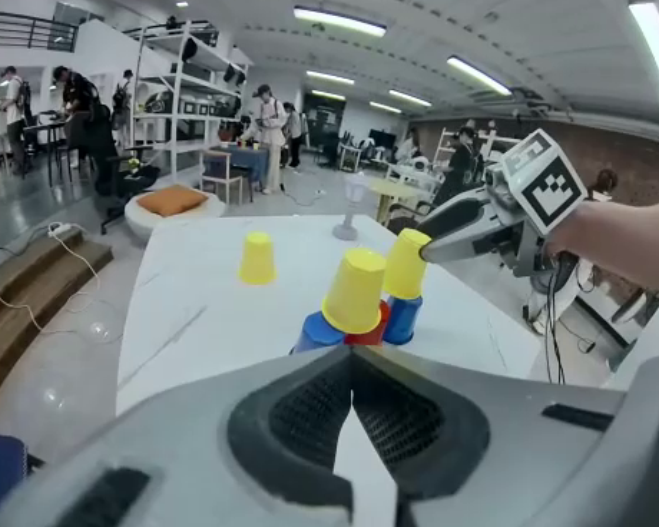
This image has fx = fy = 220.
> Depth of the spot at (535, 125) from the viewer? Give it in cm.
254.7cm
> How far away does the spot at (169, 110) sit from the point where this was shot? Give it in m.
1.679m
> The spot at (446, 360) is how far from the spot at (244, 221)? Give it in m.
0.579m
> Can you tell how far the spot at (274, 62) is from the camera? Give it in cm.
427.7cm
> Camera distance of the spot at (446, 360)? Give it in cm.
31.1cm
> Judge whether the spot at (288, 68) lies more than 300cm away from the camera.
yes
